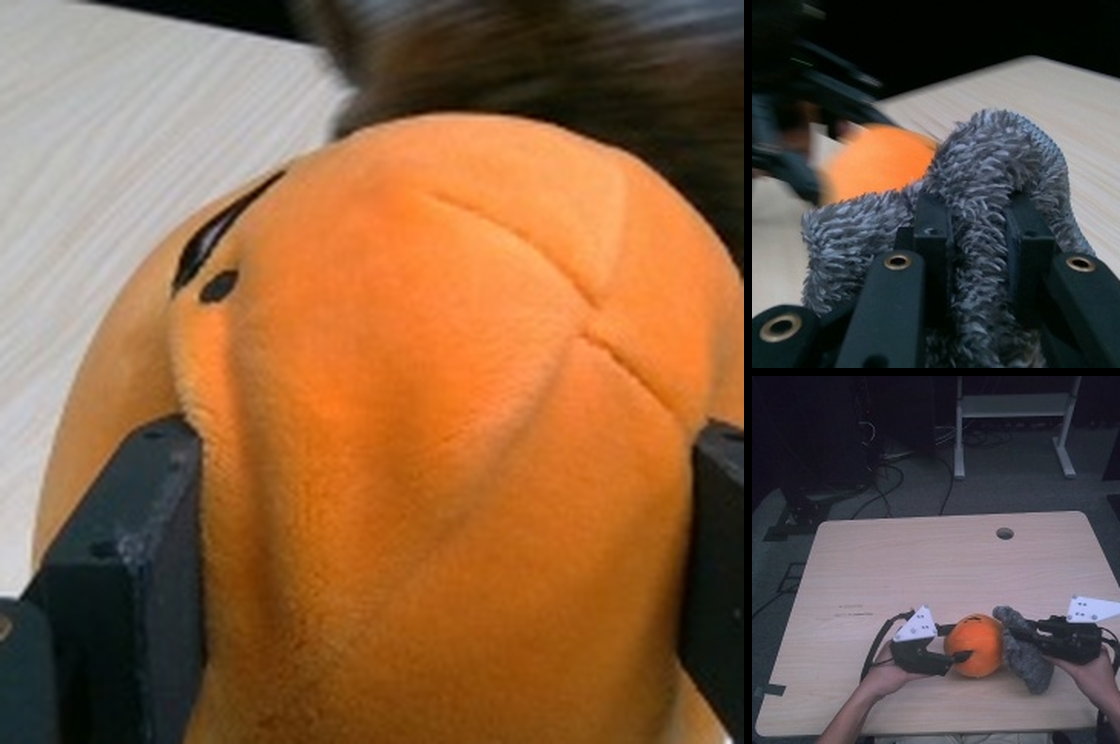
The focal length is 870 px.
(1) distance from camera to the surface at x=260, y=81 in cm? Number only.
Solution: 47.1
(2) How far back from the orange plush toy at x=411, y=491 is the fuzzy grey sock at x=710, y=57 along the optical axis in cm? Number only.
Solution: 5.4
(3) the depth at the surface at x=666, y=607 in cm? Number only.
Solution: 8.9
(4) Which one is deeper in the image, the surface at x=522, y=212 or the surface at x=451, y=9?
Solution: surface at x=451, y=9
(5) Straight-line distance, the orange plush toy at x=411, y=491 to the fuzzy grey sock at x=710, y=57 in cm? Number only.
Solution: 9.4
